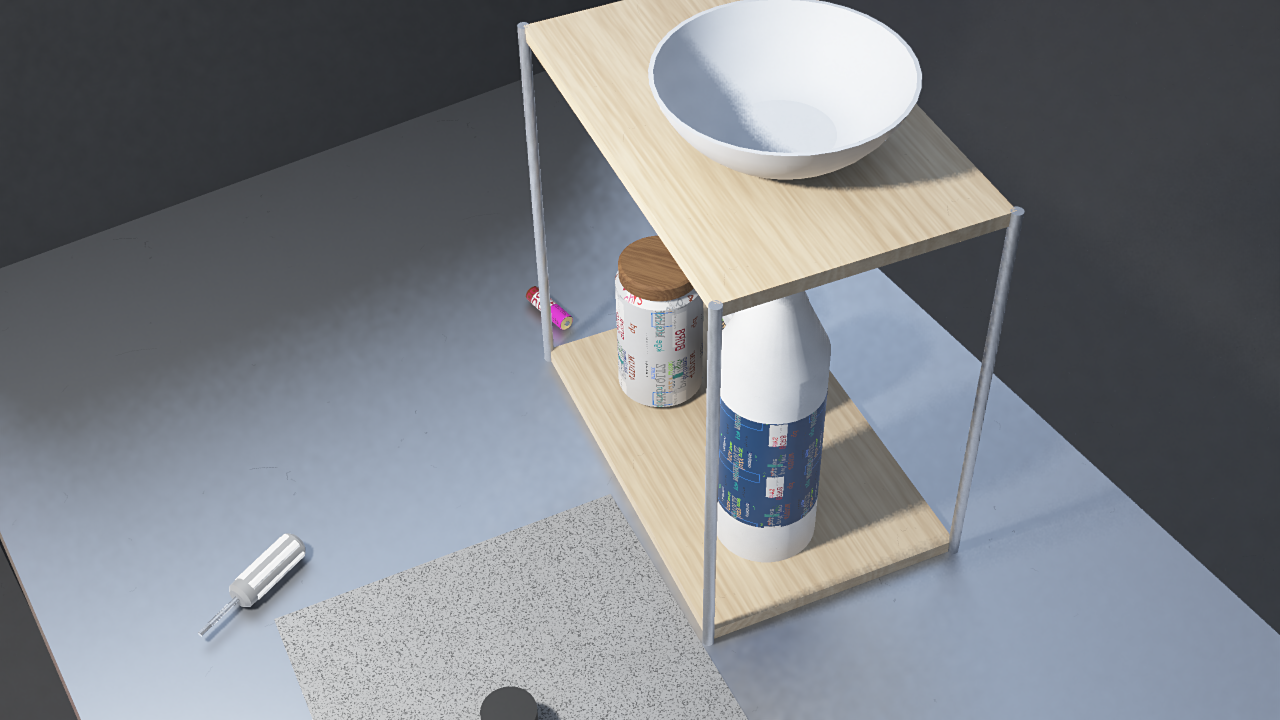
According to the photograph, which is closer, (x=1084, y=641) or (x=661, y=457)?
(x=1084, y=641)

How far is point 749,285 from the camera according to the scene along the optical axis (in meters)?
0.939

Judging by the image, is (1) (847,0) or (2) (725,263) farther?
(1) (847,0)

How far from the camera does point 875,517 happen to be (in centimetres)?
122.3

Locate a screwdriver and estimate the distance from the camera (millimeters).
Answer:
(262, 574), 1181 millimeters

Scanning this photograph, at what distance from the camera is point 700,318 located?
1.260m

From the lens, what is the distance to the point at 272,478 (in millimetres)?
1276

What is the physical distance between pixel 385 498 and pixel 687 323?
0.271 m

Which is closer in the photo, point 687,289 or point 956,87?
point 687,289

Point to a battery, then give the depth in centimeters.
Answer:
[556,309], 138.7 centimeters

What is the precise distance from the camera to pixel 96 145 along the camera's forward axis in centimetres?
143.5

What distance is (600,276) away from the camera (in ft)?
4.717

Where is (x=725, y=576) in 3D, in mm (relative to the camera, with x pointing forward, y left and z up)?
(1186, -63, -159)

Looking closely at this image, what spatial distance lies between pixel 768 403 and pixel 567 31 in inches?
11.65

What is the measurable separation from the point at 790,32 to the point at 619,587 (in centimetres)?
42.0

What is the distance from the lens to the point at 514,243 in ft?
4.827

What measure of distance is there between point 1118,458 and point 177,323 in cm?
161.5

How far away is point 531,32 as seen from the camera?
112.7 cm

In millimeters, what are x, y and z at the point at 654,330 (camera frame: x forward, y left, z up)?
(1240, -11, 23)
